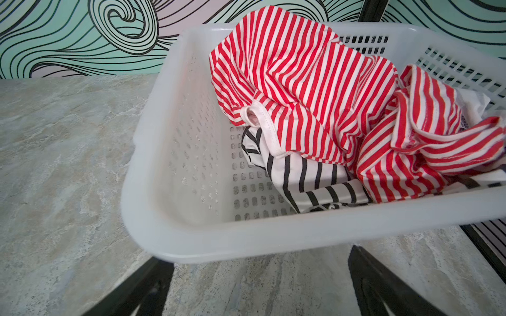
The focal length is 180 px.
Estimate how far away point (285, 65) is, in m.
0.197
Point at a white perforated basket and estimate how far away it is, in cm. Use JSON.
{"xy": [194, 192], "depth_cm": 12.6}
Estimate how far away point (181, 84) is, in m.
0.150
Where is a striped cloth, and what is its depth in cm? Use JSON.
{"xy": [296, 179], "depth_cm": 17.5}
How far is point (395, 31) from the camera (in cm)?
26.7
